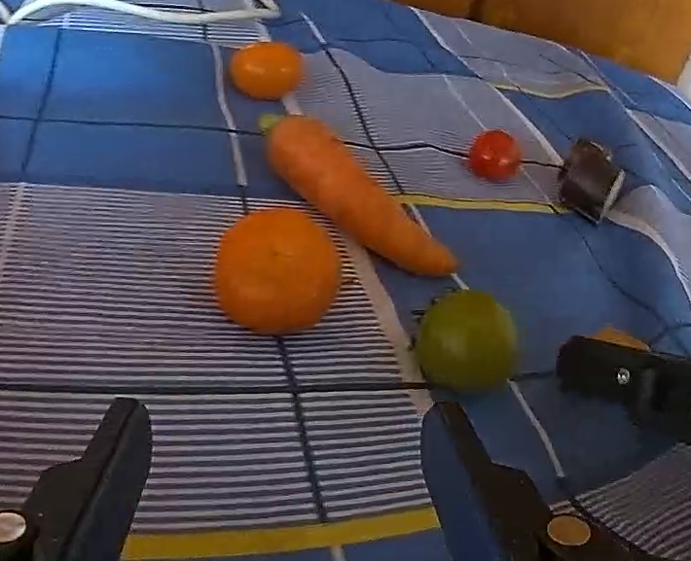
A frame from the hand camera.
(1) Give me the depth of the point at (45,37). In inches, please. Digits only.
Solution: 11.4
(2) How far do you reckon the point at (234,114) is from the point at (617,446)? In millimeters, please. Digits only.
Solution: 239
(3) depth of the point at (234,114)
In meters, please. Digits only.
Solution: 0.301
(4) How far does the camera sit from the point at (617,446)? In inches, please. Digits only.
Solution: 7.6
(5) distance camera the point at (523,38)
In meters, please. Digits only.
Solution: 0.566
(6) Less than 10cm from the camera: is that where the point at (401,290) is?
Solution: No.
